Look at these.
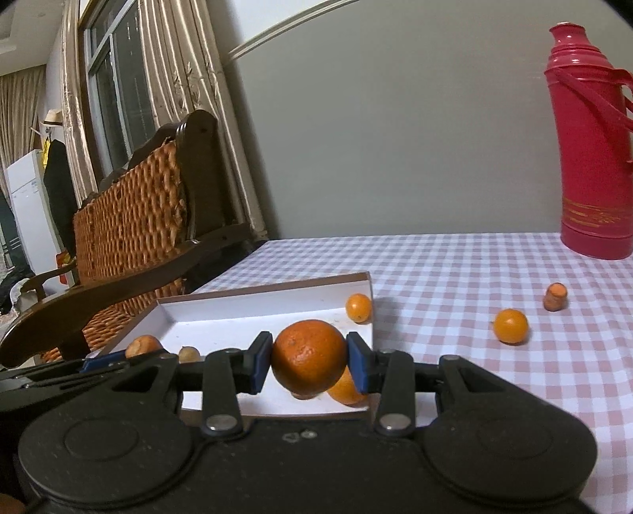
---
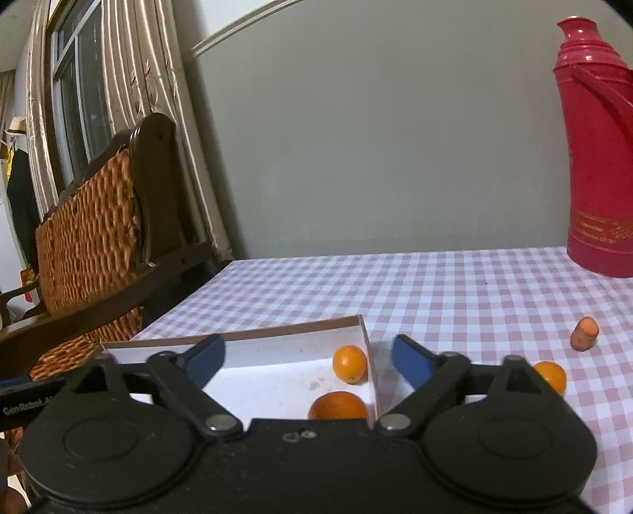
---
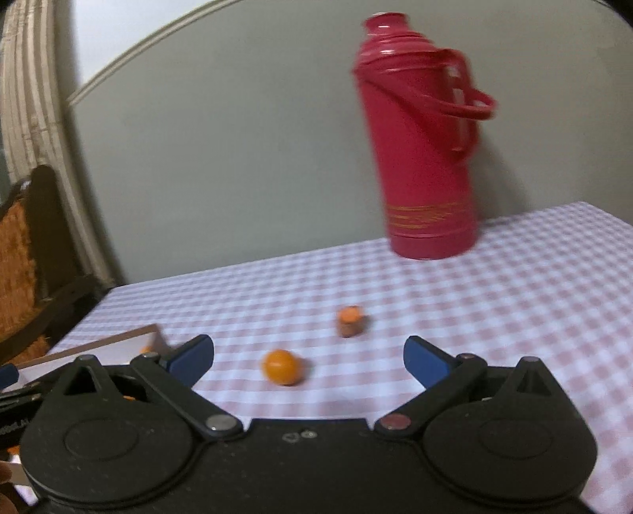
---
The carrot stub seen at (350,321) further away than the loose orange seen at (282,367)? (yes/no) Yes
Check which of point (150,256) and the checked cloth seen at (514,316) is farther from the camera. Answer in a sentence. Point (150,256) is further away.
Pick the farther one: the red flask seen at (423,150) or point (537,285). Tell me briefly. The red flask seen at (423,150), by depth.
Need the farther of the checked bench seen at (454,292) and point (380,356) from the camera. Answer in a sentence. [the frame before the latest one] The checked bench seen at (454,292) is the farther one.
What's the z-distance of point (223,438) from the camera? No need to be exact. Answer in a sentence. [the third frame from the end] It's roughly 2 inches from the lens.
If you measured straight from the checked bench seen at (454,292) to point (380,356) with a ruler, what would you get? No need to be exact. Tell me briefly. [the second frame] roughly 6 inches
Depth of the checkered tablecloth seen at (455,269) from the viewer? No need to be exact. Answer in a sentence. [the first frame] It's roughly 15 inches from the lens.
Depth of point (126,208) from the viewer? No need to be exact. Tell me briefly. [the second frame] Roughly 22 inches.
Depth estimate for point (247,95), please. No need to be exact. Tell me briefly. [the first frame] Around 27 inches.
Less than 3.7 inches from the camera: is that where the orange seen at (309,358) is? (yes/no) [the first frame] No
